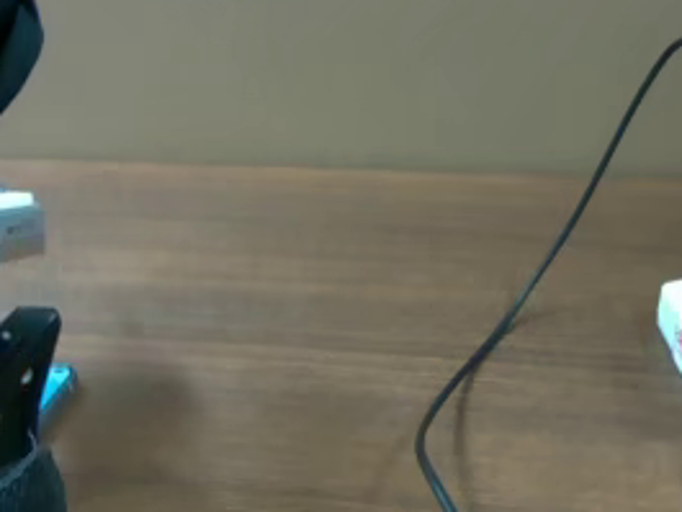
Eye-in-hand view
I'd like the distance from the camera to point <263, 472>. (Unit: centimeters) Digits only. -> 37.3
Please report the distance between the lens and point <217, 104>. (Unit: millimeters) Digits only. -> 665
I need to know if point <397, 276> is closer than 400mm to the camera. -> no
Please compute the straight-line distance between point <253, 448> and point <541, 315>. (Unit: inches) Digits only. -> 6.8
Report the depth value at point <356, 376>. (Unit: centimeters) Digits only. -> 42.4
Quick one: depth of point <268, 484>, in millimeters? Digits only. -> 365
